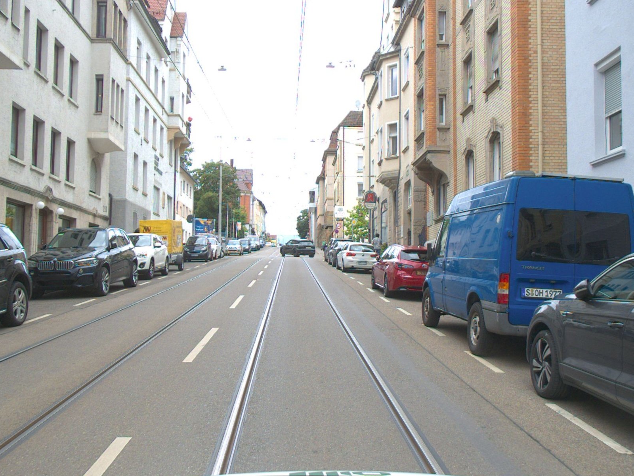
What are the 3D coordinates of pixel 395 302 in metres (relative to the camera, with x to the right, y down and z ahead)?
(1.98, 1.56, 16.24)

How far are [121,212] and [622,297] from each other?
31.7 metres

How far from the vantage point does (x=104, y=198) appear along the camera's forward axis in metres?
30.2

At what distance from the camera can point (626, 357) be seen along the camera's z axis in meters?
5.19

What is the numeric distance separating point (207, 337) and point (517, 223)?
15.7 feet

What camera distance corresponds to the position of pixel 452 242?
34.9 feet

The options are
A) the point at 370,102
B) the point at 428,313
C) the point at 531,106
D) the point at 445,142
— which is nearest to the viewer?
the point at 428,313

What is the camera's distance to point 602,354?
18.0ft

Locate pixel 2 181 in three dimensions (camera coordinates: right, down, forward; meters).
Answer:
(-9.55, -1.65, 19.28)

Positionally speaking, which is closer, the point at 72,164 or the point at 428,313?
the point at 428,313

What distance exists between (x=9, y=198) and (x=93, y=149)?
29.5 feet

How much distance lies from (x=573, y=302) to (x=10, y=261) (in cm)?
868

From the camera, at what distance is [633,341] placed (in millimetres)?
5121

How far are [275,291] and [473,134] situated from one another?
8783mm

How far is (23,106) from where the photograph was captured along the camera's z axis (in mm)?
20877

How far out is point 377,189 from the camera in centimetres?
4548

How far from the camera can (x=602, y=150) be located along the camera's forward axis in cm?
1310

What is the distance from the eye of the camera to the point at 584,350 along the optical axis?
230 inches

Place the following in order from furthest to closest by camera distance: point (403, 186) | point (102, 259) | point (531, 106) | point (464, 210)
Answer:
point (403, 186) → point (531, 106) → point (102, 259) → point (464, 210)

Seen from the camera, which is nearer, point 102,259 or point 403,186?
point 102,259

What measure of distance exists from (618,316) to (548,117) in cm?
1263

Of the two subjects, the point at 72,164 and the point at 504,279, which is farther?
the point at 72,164

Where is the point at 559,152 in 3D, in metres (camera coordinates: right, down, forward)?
(6.57, -2.22, 17.44)
